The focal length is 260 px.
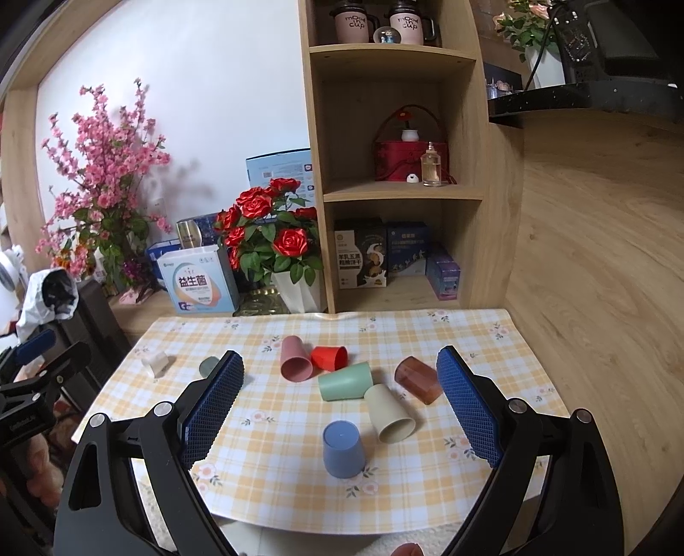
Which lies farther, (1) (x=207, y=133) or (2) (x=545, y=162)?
(1) (x=207, y=133)

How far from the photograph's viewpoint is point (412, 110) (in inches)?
28.64

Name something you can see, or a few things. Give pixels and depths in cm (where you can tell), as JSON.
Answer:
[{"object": "red cup", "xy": [329, 357], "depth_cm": 56.0}, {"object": "pink cup", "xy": [295, 358]}, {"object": "blue cup", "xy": [343, 447], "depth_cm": 32.2}, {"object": "brown translucent cup", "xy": [418, 380], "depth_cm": 47.7}, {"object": "clear cup", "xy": [155, 362]}, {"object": "green cup", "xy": [345, 381], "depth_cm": 49.4}]

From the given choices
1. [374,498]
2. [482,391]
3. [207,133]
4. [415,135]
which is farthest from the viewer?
[207,133]

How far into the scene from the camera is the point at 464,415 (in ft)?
0.28

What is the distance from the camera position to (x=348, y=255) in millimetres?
907

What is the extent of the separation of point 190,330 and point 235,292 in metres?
0.22

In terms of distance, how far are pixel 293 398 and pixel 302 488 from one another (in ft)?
0.69

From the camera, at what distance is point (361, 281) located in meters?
0.96

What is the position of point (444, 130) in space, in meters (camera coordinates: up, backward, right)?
(0.529, -0.743, 0.369)

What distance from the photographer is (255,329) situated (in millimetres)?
754

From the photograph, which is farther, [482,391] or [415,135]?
[415,135]

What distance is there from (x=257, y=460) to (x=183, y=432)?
0.44 metres

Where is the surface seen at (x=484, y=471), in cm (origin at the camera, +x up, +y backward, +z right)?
(-32.6, -32.1, 25.7)

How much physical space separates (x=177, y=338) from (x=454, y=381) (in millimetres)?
862

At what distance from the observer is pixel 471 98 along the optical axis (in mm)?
502

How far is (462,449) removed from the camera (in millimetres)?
372

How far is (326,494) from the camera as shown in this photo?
0.33 metres
